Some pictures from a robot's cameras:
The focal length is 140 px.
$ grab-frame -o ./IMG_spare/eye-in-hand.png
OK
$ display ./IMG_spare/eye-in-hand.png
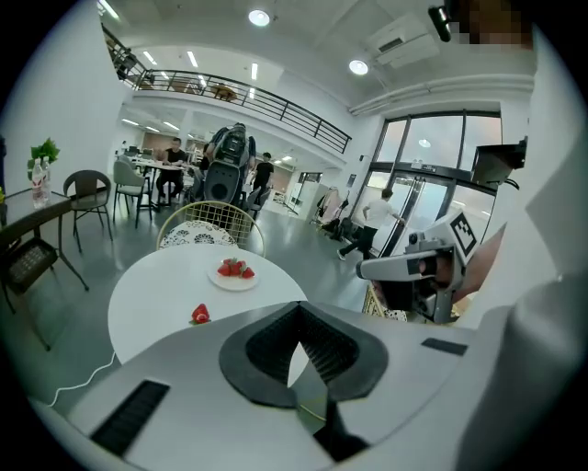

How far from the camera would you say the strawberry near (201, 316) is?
Maybe 0.7 feet.
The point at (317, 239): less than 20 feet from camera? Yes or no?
yes
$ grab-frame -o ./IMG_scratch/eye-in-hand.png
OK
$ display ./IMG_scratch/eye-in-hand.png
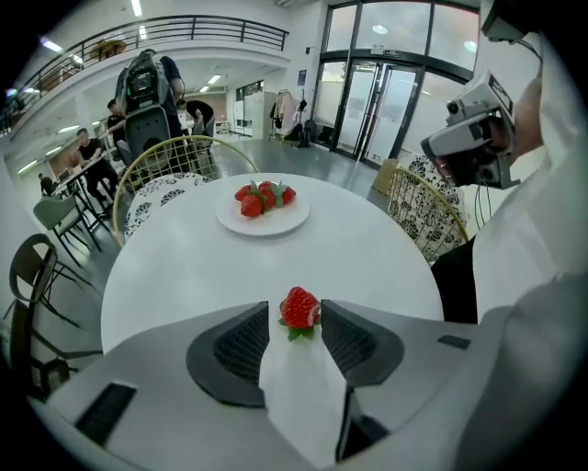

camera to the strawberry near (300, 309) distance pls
The camera is 0.3 feet from the strawberry near (300, 309).
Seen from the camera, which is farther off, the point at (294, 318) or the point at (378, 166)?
The point at (378, 166) is farther.
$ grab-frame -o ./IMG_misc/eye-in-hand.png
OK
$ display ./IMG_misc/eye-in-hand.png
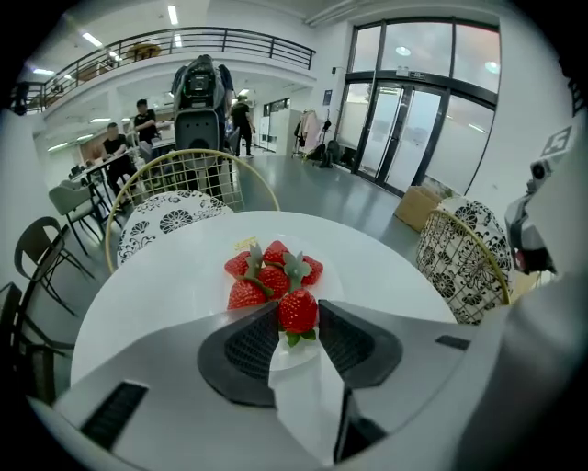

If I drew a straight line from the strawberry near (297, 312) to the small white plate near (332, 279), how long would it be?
Best guess: 0.2 feet.
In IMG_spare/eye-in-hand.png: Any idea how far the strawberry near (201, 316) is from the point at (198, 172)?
Roughly 6.9 feet.
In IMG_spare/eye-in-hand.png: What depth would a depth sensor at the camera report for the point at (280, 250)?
It's roughly 7.6 feet from the lens.
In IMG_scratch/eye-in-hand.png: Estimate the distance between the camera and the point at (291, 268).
Looks like 0.5 feet.
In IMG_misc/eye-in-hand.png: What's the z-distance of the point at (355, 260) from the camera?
0.6 feet.
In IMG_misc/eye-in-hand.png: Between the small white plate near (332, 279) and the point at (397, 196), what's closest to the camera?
It's the small white plate near (332, 279).
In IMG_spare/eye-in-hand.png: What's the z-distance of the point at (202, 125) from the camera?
Looks like 10.0 feet.
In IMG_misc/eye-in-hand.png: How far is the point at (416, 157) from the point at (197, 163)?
I'd say 11.5 feet.
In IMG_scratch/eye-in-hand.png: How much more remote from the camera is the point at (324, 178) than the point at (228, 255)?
Just about 6.4 feet.
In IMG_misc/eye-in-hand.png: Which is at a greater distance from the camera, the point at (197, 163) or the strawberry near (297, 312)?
The point at (197, 163) is further away.
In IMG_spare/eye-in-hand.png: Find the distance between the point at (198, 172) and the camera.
The point at (198, 172) sits about 5.3 feet away.
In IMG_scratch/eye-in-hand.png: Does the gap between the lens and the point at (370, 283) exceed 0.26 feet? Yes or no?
yes
